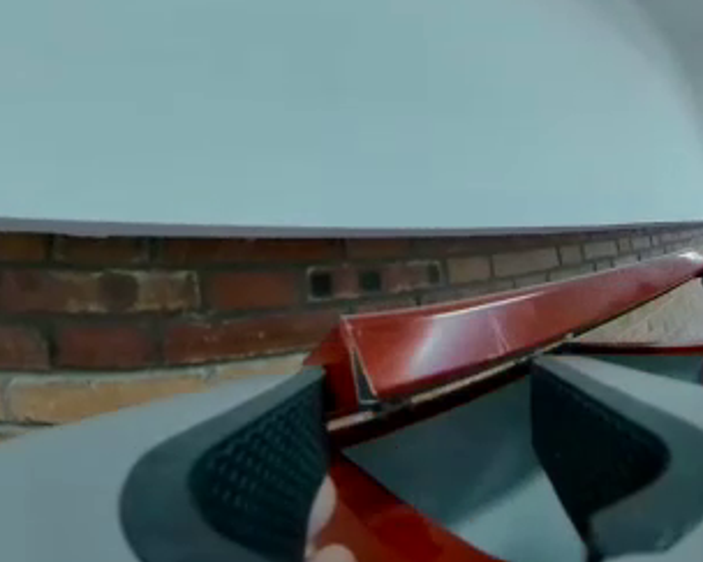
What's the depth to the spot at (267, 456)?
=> About 0.079 m.
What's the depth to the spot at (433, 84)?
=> About 0.430 m.
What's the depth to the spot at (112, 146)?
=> About 0.272 m.
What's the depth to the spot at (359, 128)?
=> About 0.376 m.
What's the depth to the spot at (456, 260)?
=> About 0.592 m.
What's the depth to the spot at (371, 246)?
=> About 0.522 m.
